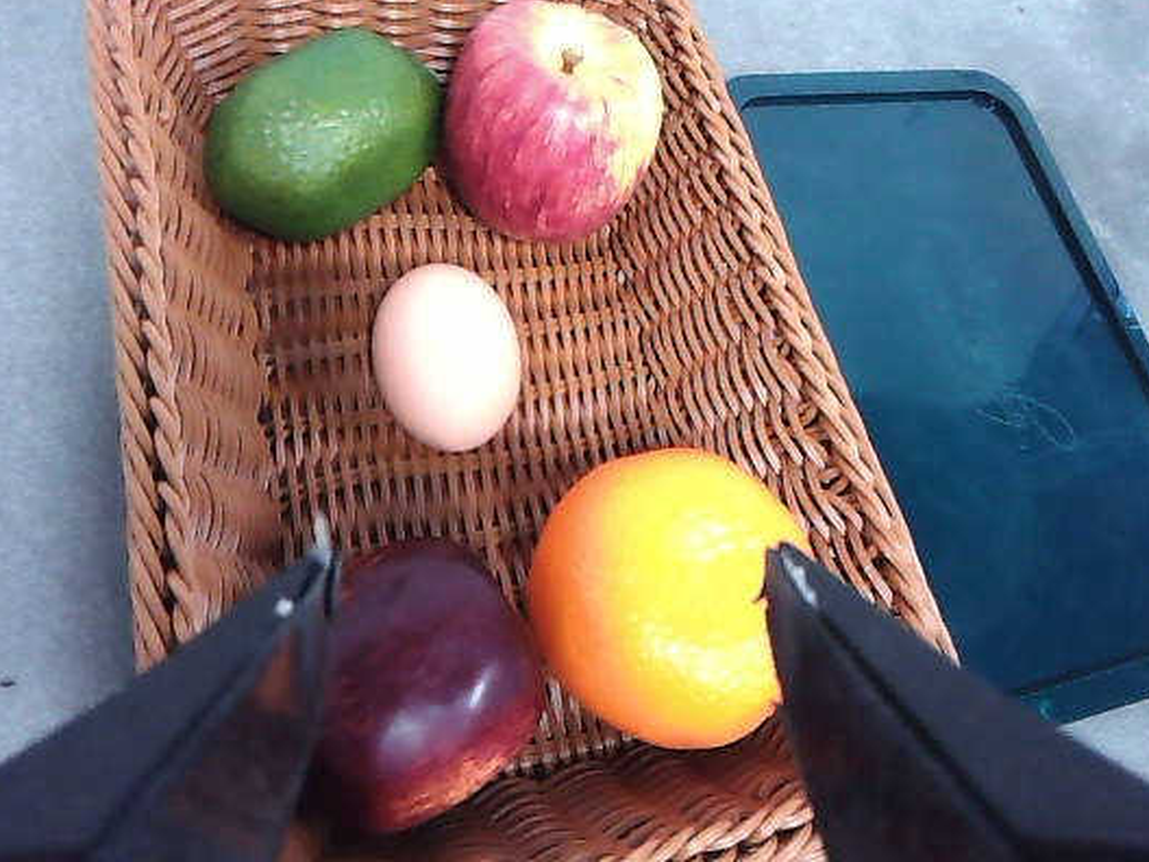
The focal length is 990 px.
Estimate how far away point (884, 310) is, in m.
0.40
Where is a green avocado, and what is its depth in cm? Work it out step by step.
Pixel: (327, 131)
Edge pixels: (215, 197), (431, 74)
Span in pixels = √((431 − 215)² + (197 − 74)²) = 249 px
True span ≈ 7.8 cm
Depth = focal length × true span ÷ span in pixels = 990 × 7.8 ÷ 249 = 31.0 cm
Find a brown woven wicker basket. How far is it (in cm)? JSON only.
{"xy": [671, 329], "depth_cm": 33.8}
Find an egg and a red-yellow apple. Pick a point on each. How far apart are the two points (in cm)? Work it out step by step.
Egg: pixel (449, 360), depth ≈ 28.2 cm
Red-yellow apple: pixel (556, 99), depth ≈ 29.7 cm
Gap across the image ≈ 8.4 cm
Depth gap = 29.7 − 28.2 = 1.5 cm
Straight-line distance = √(gap across the image² + depth gap²) = √(8.4² + 1.5²) = 8.5 cm
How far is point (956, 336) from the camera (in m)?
0.40
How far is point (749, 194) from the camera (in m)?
0.32
